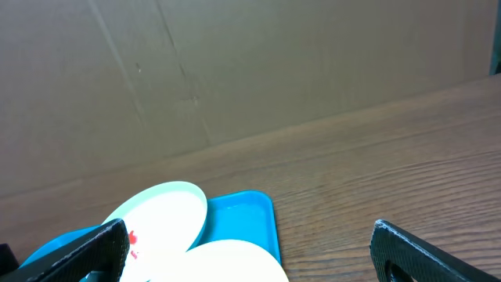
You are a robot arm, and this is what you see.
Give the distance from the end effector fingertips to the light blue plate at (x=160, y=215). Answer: 0.37 meters
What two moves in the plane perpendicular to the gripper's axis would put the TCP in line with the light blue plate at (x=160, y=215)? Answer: left by 0.15 meters, down by 0.22 meters
